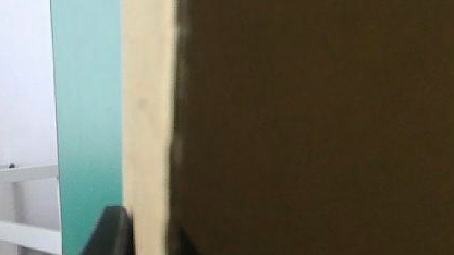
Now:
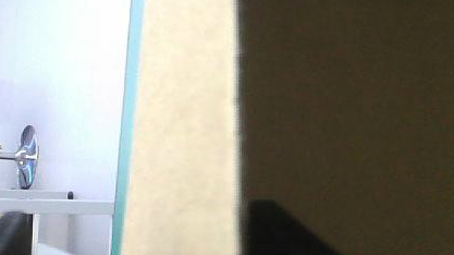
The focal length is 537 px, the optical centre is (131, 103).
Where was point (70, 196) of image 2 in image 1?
[12, 166]
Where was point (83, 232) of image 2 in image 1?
[30, 200]
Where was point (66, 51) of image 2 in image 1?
out of view
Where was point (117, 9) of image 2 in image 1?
out of view
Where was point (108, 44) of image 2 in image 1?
[30, 7]
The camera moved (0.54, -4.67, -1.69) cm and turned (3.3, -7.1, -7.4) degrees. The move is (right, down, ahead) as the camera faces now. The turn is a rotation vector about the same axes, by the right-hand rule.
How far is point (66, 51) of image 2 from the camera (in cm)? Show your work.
Match in image 1: out of view, so can't triangulate
Estimated depth ≈ 261.6 cm
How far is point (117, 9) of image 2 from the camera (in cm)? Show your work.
Match in image 1: out of view, so can't triangulate
Estimated depth ≈ 218.1 cm
